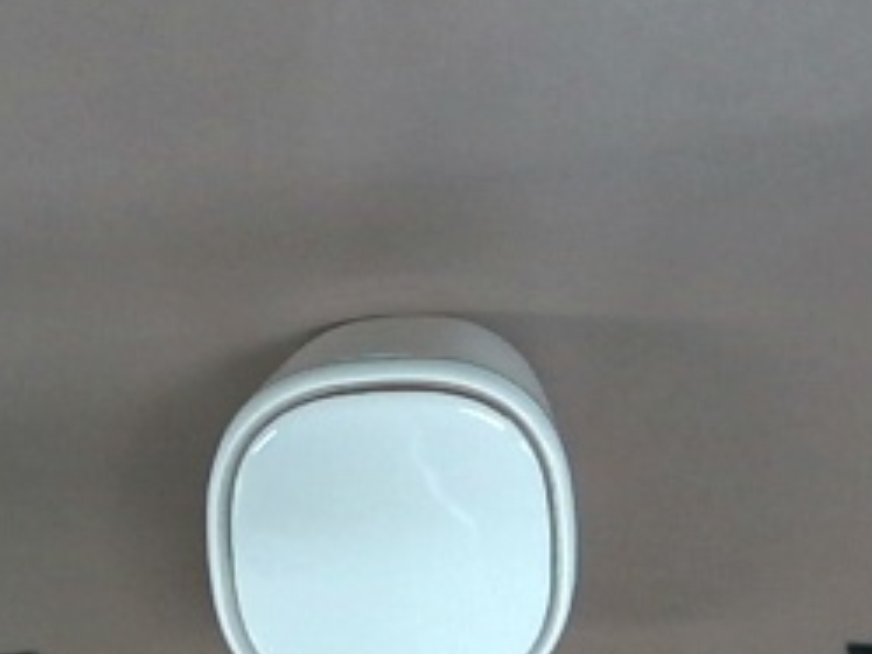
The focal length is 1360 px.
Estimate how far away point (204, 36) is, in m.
0.607
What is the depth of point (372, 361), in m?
0.489
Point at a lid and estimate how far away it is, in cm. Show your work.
Pixel: (393, 526)
Edges: (215, 550), (572, 550)
Apparent size = 572 - 215 = 357 px
Physical size: about 12.9 cm
Depth = focal length * physical size / apparent size = 1360 * 12.9 / 357 = 49.1 cm
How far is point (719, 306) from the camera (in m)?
0.623
